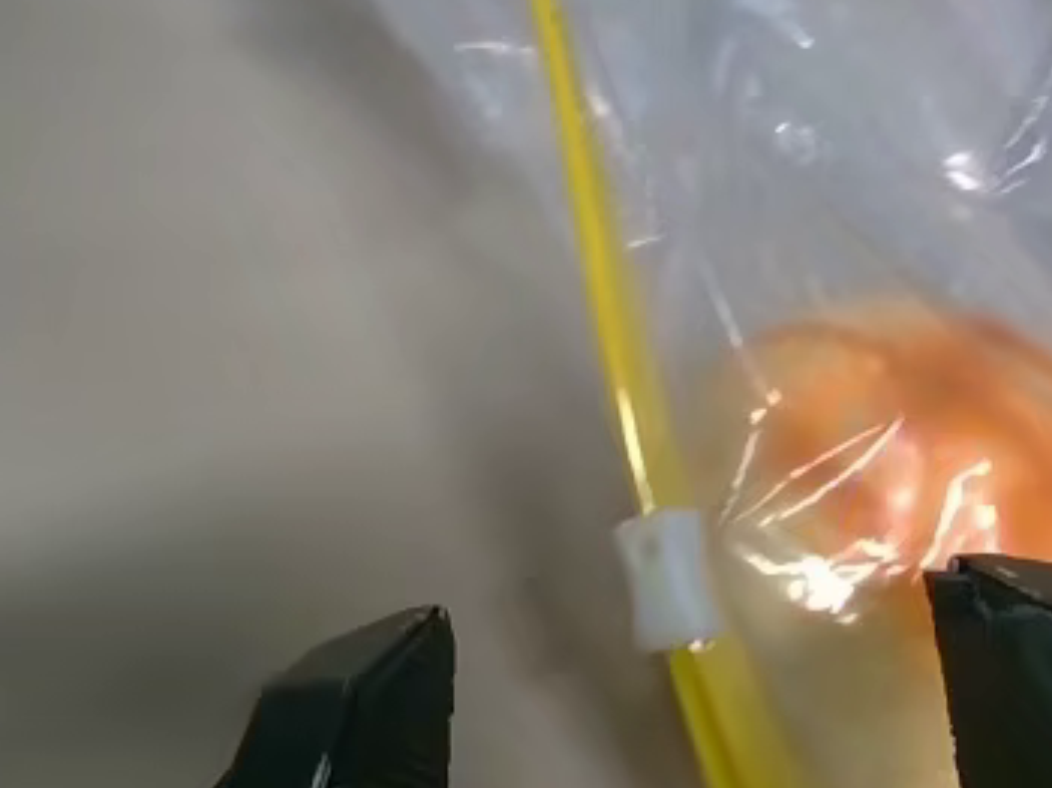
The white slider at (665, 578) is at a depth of 12 centimeters.
